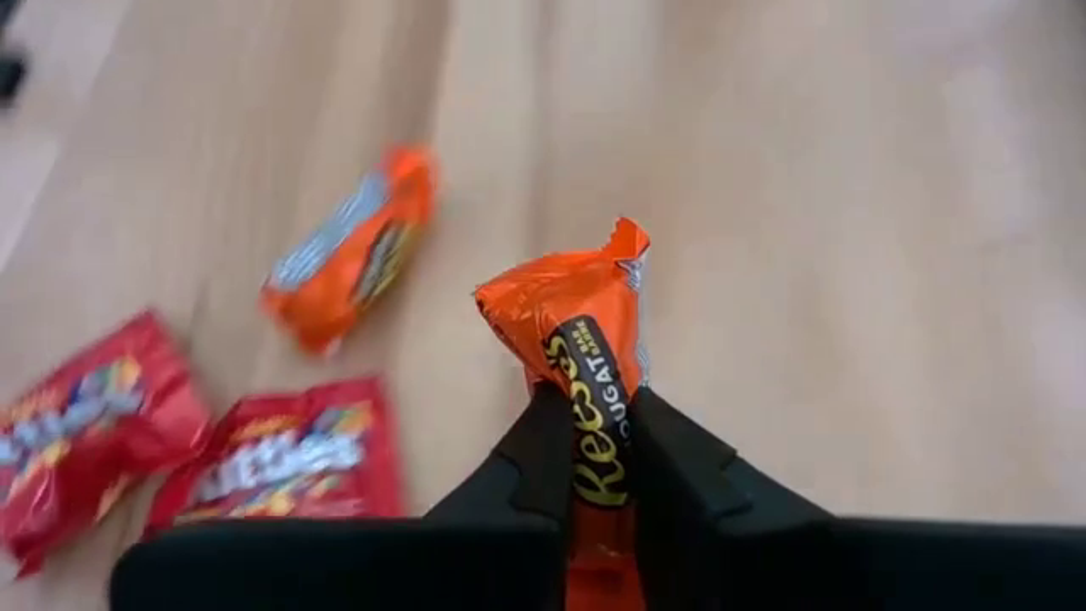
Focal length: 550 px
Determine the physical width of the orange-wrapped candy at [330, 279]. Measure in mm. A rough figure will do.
28

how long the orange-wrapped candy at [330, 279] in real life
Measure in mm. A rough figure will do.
69

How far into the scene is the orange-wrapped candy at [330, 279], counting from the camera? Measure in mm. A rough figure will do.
171

